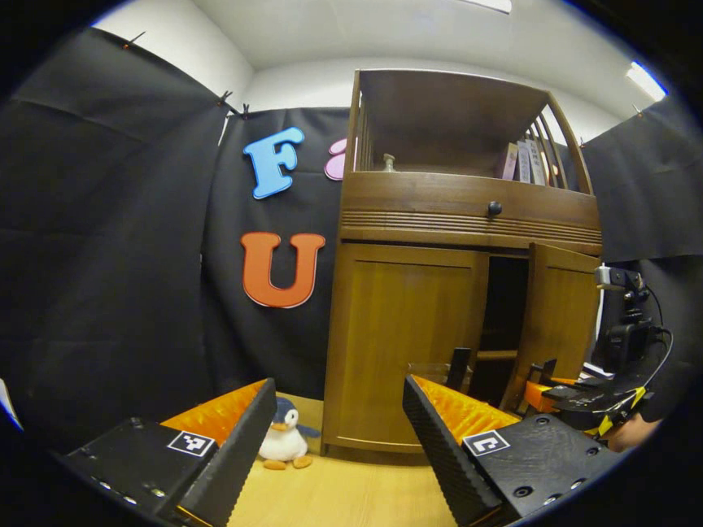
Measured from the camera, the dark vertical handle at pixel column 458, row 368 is 38.4 centimetres away.
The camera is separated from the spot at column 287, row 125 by 92.3 centimetres.
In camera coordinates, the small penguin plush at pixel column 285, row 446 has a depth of 39.0 centimetres.
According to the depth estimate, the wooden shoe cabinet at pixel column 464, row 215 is 41.0 centimetres from the camera.
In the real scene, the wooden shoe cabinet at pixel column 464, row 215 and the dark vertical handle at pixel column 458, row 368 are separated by 29.7 centimetres, point to point.
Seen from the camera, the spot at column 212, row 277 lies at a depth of 80.3 centimetres.
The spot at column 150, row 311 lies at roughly 57.4 centimetres from the camera.
